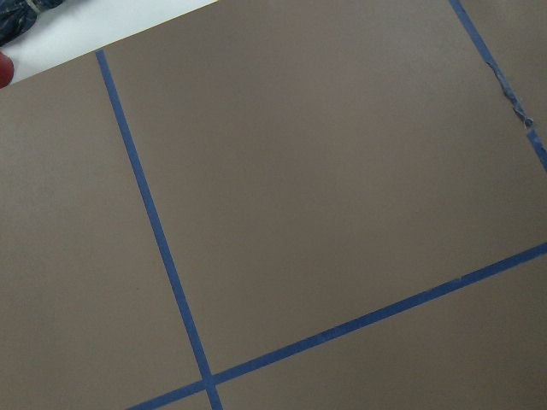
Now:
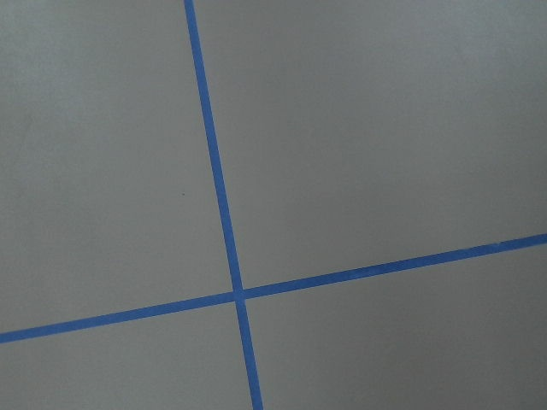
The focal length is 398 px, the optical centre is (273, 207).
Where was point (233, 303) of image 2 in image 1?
[204, 392]
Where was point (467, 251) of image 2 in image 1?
[429, 292]
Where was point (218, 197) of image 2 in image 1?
[172, 285]
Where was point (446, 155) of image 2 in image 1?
[388, 199]
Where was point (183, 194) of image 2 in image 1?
[137, 289]
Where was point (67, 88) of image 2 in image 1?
[13, 206]
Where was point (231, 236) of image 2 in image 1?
[191, 322]
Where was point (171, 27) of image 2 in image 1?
[102, 129]
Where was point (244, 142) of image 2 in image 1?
[189, 225]
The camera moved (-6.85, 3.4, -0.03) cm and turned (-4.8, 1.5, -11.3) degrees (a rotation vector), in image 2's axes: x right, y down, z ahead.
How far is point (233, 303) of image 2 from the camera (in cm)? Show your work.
Match in image 1: (204, 392)
Lens distortion: small
Corrected for the turn = (204, 392) rotated by (4.8, -1.5, 11.3) degrees = (165, 337)
Shift in x = 165 - 233 = -68 px
Pixels from centre = 165 - 273 = -108 px
Depth = (focal length × move right - pixels from centre × move ahead) / shift = (398 × (-6.85) - (-108) × (-0.03)) / (-68) = (-2726.3 - 3.24) / (-68) = -2729.54 / (-68) = 40.1 cm
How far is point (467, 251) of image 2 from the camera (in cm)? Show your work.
Match in image 1: (429, 292)
Lens distortion: small
Corrected for the turn = (429, 292) rotated by (4.8, -1.5, 11.3) degrees = (399, 284)
Shift in x = 399 - 467 = -68 px
Pixels from centre = 399 - 273 = 126 px
Depth = (focal length × move right - pixels from centre × move ahead) / shift = (398 × (-6.85) - 126 × (-0.03)) / (-68) = (-2726.3 - (-3.78)) / (-68) = -2722.52 / (-68) = 40.0 cm
